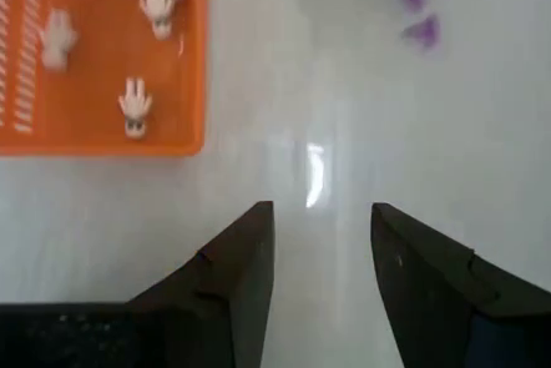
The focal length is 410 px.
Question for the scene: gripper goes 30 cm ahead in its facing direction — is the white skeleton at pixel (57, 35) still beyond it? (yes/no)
no

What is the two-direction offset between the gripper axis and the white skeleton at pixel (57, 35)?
left 14.8 cm / up 3.8 cm

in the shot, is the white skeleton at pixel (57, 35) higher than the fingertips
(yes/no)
yes

